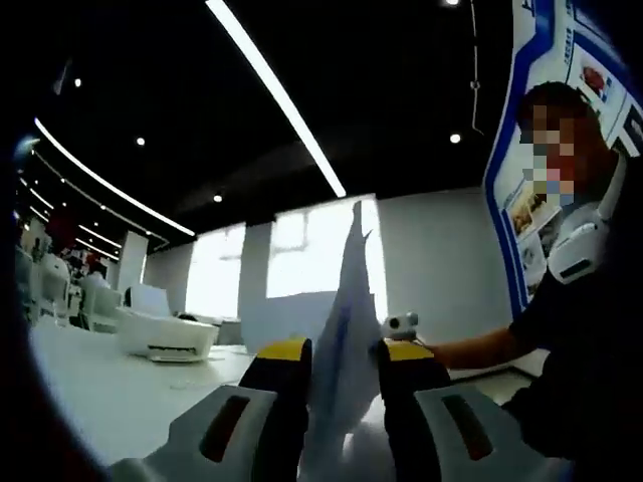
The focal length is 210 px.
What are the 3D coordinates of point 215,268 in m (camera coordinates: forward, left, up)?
(3.561, 2.409, -0.513)

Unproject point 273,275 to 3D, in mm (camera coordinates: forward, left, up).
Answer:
(3122, 1022, -516)

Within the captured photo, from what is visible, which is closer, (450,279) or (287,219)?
(450,279)

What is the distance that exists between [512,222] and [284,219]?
129.96 inches

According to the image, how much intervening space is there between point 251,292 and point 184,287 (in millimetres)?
2161

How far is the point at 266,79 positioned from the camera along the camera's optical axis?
3.964 ft

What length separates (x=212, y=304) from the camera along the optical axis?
328.1 centimetres

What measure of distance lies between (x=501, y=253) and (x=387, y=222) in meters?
1.658

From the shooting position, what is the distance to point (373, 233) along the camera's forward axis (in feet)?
9.572

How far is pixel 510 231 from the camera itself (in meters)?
1.806

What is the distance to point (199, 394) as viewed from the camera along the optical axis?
0.299 metres

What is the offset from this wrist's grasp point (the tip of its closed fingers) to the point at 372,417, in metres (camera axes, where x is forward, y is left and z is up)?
(0.161, -0.061, -0.270)

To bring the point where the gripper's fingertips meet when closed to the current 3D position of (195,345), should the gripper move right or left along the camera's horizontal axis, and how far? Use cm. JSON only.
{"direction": "left", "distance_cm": 58.4}

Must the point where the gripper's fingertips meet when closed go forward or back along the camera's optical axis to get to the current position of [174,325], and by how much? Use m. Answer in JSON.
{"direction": "forward", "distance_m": 0.416}

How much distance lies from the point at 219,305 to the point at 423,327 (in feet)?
10.832

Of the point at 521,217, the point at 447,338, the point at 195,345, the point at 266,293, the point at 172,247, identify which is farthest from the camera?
the point at 172,247

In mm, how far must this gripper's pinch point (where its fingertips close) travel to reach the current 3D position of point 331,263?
2814

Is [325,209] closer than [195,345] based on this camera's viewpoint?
No

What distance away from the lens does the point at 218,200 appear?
8.879 feet

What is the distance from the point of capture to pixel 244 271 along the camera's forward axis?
3.237 meters

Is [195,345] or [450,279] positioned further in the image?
[450,279]

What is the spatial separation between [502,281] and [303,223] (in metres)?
2.999

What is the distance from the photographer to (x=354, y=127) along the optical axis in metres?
2.203

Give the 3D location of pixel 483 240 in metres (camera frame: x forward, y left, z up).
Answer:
(2.326, -1.883, 0.020)

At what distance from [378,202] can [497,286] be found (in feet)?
6.764

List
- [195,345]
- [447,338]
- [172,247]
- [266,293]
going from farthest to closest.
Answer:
[172,247]
[266,293]
[447,338]
[195,345]

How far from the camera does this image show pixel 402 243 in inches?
107.01
